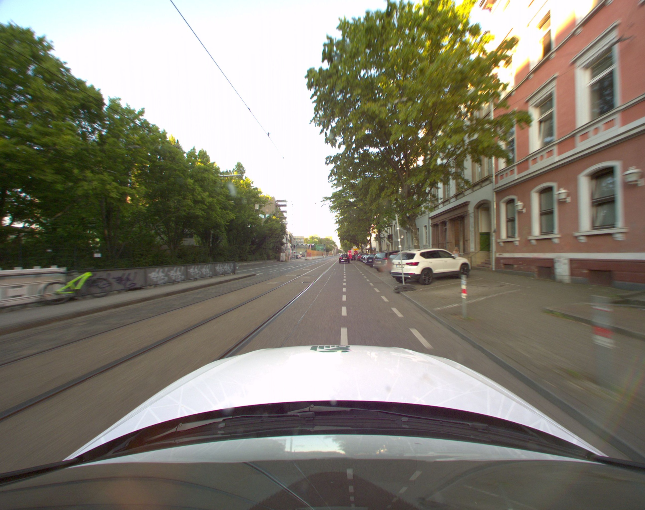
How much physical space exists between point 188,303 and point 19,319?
3.32 meters

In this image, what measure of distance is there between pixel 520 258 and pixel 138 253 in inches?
1094

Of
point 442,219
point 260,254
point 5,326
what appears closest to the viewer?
point 5,326

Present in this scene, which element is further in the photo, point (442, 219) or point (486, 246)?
point (442, 219)

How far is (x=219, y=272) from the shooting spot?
1619cm

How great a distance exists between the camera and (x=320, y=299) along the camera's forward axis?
793 cm

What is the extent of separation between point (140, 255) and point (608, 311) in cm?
2762

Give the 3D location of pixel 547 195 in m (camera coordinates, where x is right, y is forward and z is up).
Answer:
(9.78, 10.70, 2.54)

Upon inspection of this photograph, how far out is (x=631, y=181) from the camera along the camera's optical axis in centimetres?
726

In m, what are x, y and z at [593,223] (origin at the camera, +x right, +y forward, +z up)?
(9.65, 8.73, 1.06)

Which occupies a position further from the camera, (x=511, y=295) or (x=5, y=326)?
(x=511, y=295)

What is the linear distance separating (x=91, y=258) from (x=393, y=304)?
23144 mm

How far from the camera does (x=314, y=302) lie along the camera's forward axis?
7.28 metres

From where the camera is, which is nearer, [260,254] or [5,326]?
[5,326]

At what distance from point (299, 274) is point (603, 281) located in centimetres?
1500

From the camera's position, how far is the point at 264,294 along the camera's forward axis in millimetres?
8729

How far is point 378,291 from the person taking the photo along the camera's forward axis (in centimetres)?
937

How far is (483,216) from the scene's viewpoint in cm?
1609

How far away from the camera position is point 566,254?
9.56 m

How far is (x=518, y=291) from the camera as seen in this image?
304 inches

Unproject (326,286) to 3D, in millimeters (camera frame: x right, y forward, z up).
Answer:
(-44, 10751, -1464)

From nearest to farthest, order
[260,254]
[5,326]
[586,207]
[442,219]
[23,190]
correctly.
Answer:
[5,326], [586,207], [23,190], [442,219], [260,254]

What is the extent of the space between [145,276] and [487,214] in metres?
19.7
